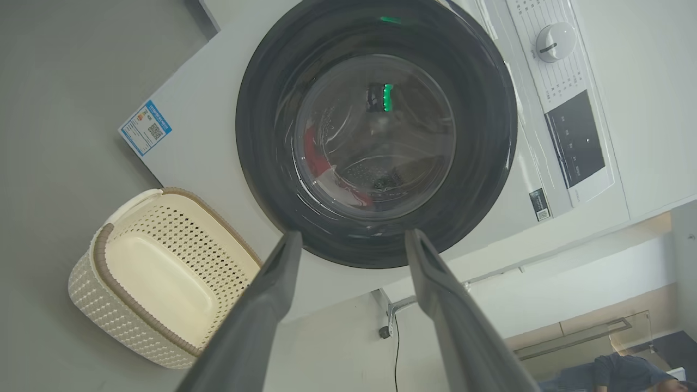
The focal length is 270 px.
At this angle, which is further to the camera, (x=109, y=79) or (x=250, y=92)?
(x=109, y=79)

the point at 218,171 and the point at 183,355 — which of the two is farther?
the point at 218,171

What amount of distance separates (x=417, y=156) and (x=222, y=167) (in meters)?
0.362

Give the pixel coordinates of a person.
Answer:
[626, 373]

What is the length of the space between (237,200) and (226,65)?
24.3cm

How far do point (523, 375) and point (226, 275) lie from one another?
0.561 metres

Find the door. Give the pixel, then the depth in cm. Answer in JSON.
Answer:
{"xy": [489, 163], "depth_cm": 42.3}

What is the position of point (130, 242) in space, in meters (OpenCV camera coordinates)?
(-0.378, 0.086, 0.457)

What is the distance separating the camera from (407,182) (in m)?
0.501

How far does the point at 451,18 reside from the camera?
1.185ft

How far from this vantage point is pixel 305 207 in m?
0.485

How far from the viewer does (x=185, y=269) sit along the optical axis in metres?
0.517

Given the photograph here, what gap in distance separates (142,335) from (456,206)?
484 mm

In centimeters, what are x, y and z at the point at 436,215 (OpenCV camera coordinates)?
(15.7, 4.0, 47.3)

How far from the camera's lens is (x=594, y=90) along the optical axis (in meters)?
0.396

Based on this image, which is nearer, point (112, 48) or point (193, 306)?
point (193, 306)

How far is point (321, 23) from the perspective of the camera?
38.0cm

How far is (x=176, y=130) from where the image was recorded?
1.571 feet

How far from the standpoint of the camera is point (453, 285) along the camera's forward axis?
75mm
